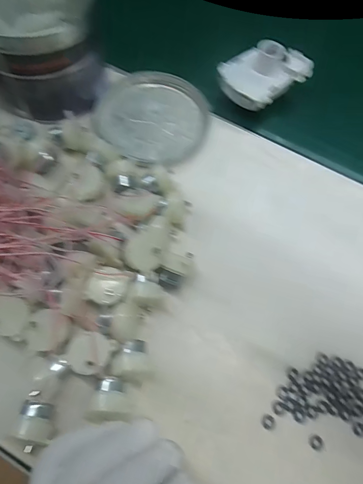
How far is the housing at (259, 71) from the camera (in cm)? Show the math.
Endpoints: (227, 97), (299, 51)
Actual span ≈ 10.2 cm
Span in pixels = sqrt((299 - 227)^2 + (97 - 51)^2) = 85 px
Focal length ≈ 310 px
Depth = focal length * actual span / span in pixels = 310 * 10.2 / 85 = 37.2 cm
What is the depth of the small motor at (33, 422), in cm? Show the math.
Endpoints: (39, 401), (30, 442)
Actual span ≈ 3.1 cm
Span in pixels = sqrt((39 - 30)^2 + (442 - 401)^2) = 42 px
Depth = focal length * actual span / span in pixels = 310 * 3.1 / 42 = 22.9 cm
